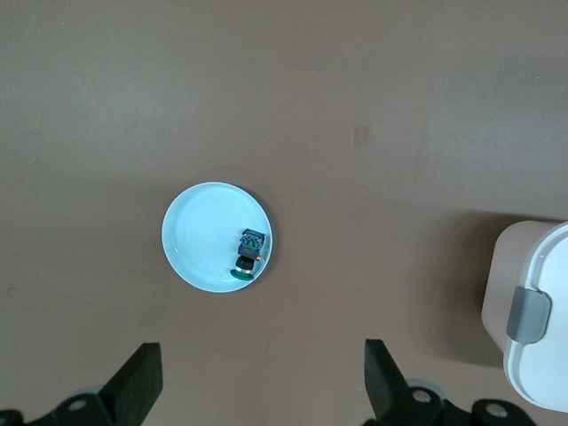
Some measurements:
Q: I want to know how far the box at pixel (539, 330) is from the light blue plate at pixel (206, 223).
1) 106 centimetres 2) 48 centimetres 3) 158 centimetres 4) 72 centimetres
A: 2
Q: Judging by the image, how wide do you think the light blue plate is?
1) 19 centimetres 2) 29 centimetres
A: 1
